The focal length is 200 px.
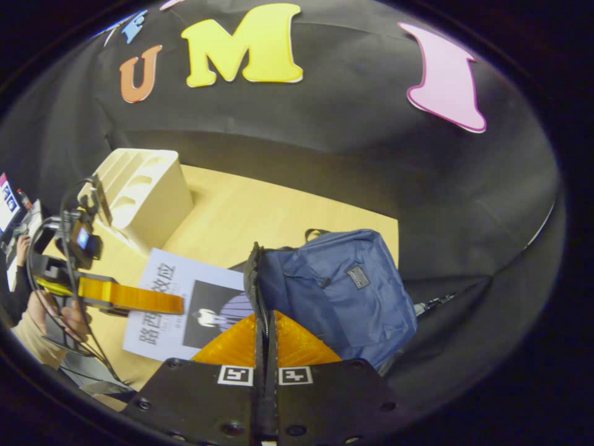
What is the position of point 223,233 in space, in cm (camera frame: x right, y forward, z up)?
(-18.2, 47.9, -2.8)

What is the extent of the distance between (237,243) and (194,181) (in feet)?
1.09

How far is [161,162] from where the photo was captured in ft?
1.34

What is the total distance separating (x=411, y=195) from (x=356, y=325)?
1.127 feet

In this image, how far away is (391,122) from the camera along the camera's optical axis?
316mm

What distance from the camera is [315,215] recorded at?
534 millimetres

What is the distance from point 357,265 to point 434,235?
0.858 ft

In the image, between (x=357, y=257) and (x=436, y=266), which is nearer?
(x=357, y=257)

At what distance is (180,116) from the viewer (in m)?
0.49

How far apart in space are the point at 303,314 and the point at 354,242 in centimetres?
18.4

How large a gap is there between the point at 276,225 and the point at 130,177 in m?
0.46

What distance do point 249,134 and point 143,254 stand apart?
1.450ft

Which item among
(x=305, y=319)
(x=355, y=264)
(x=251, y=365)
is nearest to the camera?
(x=251, y=365)

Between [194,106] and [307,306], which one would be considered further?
[194,106]

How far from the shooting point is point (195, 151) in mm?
597

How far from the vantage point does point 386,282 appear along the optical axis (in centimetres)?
34.9

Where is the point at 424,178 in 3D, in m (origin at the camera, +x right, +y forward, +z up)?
(0.282, 0.374, 0.115)

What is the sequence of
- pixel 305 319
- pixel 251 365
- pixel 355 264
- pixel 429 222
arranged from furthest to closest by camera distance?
pixel 429 222, pixel 355 264, pixel 305 319, pixel 251 365

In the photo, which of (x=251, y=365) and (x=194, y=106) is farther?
(x=194, y=106)

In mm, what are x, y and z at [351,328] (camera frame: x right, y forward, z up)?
(105, 305, -204)

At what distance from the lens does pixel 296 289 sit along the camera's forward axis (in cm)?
34.9

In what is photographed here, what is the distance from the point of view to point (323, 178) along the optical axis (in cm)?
51.4

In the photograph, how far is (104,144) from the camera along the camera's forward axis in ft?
2.38
